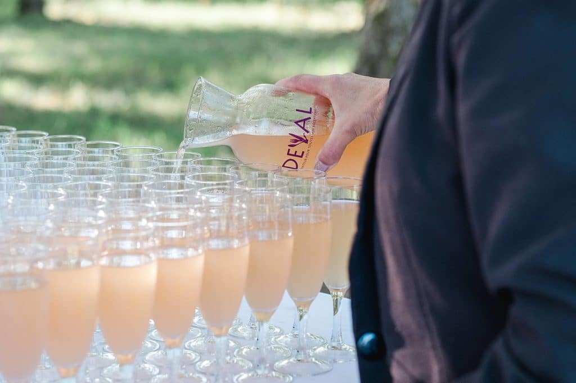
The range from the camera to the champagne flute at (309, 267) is 49 inches.
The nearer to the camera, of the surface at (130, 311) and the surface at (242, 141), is the surface at (130, 311).
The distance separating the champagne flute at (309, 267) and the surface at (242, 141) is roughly 9 inches.
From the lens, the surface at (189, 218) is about 43 inches away.
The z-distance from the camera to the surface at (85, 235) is 42 inches.
